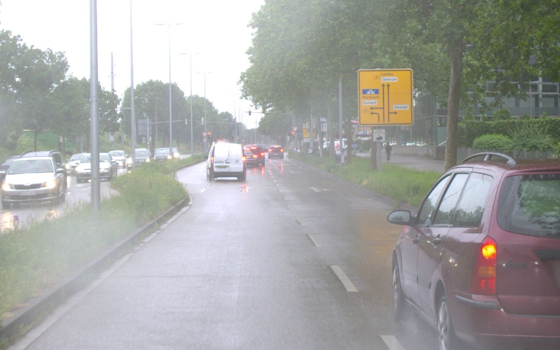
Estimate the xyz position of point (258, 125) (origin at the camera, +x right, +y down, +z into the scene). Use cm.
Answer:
(-101, -236, 5544)

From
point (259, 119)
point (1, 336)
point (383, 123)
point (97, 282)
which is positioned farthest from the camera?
point (383, 123)

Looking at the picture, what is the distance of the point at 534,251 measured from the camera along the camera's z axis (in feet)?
21.7

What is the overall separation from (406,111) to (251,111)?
7.33 meters

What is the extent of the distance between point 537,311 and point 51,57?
73185 mm

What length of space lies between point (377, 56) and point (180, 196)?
95.2 feet

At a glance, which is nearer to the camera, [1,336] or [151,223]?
[1,336]

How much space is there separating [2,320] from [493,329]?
4095 mm

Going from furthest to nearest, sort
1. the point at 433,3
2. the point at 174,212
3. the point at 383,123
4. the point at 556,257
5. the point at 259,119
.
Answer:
1. the point at 383,123
2. the point at 259,119
3. the point at 433,3
4. the point at 174,212
5. the point at 556,257

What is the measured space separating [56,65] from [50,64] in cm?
38

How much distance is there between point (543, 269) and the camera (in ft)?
21.6

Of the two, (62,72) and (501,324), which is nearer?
(501,324)

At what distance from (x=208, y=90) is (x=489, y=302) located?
48860 mm

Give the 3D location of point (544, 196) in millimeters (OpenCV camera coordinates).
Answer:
(1501, 121, 6619)

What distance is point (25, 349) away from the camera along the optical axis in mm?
8735

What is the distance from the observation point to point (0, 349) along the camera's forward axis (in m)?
8.48

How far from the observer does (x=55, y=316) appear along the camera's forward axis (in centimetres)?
1045

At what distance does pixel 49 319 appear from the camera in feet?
33.6

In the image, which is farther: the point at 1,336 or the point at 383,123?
the point at 383,123

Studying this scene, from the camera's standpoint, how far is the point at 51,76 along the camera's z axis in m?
75.0

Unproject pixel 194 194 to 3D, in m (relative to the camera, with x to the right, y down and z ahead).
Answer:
(-2.44, 0.56, 33.26)

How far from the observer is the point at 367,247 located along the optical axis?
55.2 metres

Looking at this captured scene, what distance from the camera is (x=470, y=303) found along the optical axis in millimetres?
6877
